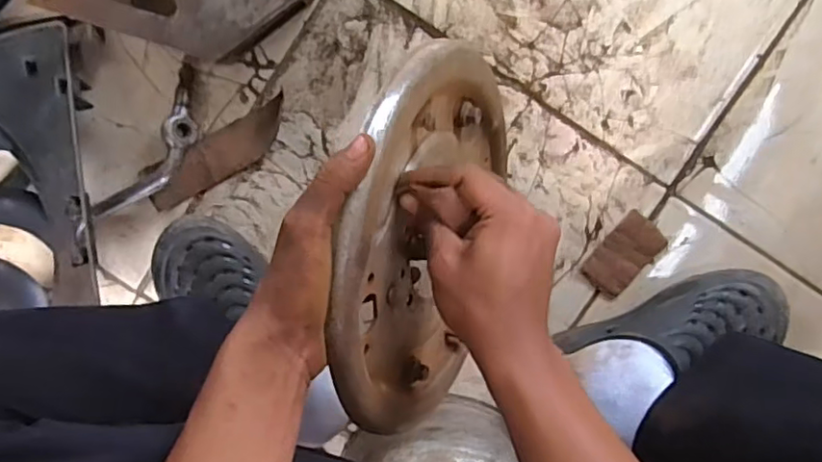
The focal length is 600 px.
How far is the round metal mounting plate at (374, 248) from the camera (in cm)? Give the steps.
Edge pixels: (428, 41), (400, 430)
Real span ≈ 29.8 cm
Apparent span = √((428 − 400)² + (430 − 41)²) = 390 px
Distance from the camera = focal length × real span ÷ apparent span = 600 × 29.8 ÷ 390 = 45.8 cm
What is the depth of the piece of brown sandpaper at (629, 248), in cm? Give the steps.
Edge pixels: (653, 222), (592, 286)
Real span ≈ 9.3 cm
Apparent span = √((653 − 592)² + (286 − 222)²) = 88 px
Distance from the camera = focal length × real span ÷ apparent span = 600 × 9.3 ÷ 88 = 63.4 cm
